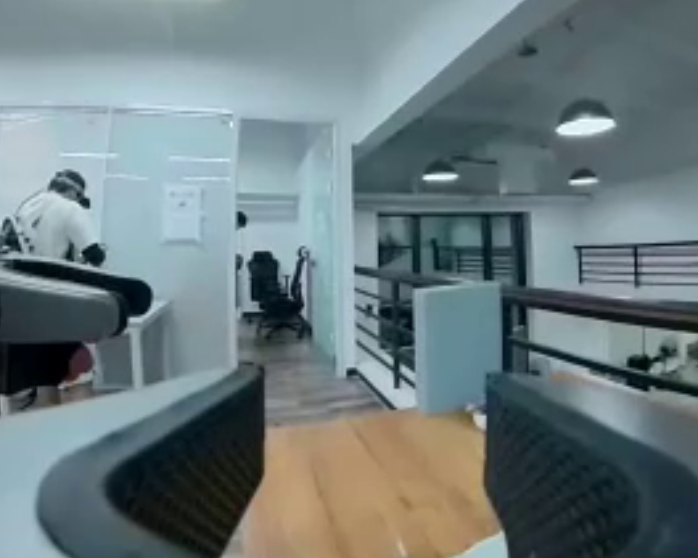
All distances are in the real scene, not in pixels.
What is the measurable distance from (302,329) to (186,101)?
130.46 inches

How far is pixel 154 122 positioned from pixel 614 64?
202.46 inches

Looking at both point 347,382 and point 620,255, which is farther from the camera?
point 620,255

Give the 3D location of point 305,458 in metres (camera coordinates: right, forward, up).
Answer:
(-0.092, 0.844, -0.377)

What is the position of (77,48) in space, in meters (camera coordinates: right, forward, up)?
(-2.474, 2.802, 1.877)

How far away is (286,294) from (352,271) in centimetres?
243.4

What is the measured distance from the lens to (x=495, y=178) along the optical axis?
581.3cm

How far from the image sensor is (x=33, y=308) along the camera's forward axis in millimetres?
174

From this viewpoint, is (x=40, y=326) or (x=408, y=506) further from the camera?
(x=408, y=506)

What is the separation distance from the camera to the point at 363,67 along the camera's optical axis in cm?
319.1

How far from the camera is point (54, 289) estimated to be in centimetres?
18.1

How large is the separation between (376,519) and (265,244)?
551.1 centimetres

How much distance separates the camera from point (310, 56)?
3278 mm

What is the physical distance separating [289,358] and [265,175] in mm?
2701

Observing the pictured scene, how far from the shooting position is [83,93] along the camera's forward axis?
9.390ft

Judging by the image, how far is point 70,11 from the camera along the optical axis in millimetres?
2726

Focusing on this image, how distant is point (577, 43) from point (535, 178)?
8.828 feet

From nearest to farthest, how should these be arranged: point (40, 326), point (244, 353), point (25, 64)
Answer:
point (40, 326) → point (25, 64) → point (244, 353)

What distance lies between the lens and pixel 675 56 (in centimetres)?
334.6

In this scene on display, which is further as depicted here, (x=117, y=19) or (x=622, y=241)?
(x=622, y=241)

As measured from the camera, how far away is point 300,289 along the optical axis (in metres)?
5.59

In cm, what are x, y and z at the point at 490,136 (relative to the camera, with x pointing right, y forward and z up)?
(224.0, 575.0, 218.5)

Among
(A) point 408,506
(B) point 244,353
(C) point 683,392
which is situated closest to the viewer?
(A) point 408,506
